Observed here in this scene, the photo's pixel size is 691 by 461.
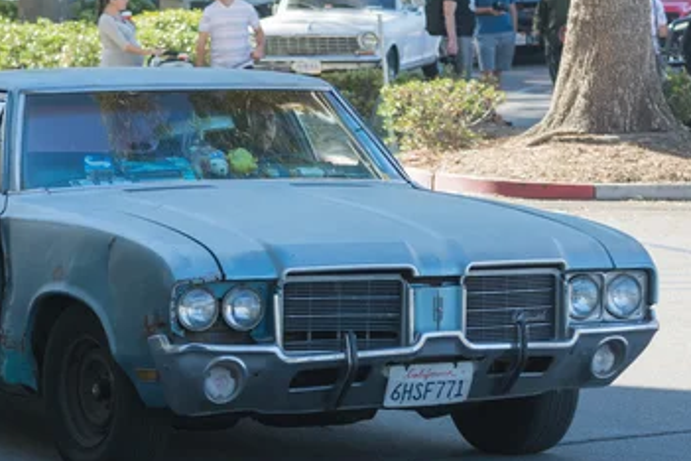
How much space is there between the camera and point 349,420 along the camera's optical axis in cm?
818

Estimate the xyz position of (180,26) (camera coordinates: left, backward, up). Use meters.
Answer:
(1.95, -26.40, 2.40)

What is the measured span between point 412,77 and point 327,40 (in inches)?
198

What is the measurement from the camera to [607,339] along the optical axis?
27.2 ft

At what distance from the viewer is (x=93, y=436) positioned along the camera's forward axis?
8.27 meters

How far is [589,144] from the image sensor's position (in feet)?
67.5

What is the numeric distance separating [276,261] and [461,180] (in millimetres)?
12451

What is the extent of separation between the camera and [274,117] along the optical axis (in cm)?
932

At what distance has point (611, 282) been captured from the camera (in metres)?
8.38

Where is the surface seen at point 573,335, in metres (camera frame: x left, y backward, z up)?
(-0.83, -8.20, -0.38)

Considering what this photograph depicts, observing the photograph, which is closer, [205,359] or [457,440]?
[205,359]

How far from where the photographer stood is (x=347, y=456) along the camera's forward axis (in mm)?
8912

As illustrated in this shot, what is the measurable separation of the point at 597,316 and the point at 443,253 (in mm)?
765

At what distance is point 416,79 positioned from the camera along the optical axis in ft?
77.1

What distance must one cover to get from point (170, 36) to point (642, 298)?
58.6 ft

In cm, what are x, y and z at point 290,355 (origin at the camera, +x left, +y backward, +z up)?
(19, -767, -43)

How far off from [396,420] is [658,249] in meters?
6.96

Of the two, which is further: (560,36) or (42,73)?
(560,36)

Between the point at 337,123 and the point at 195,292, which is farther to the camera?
the point at 337,123

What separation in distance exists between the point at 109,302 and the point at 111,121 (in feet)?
4.14

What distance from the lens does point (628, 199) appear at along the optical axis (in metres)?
19.4

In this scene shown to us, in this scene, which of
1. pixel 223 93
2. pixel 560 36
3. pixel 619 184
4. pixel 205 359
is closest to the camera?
pixel 205 359

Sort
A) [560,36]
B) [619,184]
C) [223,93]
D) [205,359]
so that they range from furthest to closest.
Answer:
1. [560,36]
2. [619,184]
3. [223,93]
4. [205,359]
